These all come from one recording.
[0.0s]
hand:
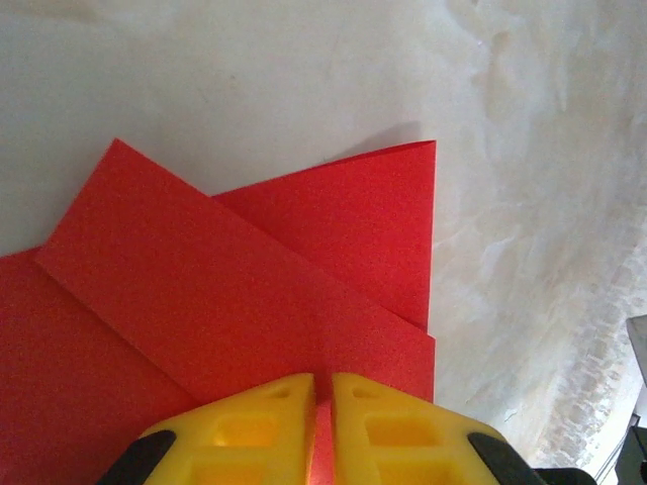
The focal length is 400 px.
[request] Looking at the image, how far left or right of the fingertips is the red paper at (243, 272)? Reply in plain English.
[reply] Laterally, the red paper at (243, 272) lies away from the gripper tips by 1.4 cm to the left.
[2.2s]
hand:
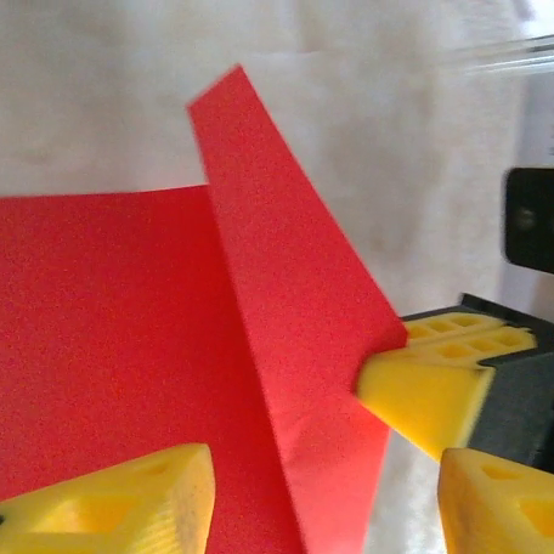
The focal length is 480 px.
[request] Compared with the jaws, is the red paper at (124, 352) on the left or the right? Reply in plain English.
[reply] The red paper at (124, 352) is positioned to the gripper's left.
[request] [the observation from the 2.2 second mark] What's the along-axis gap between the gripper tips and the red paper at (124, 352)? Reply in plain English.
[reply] Along the gripper's pointing direction, the red paper at (124, 352) lies ahead of the fingertips by 7.4 cm.
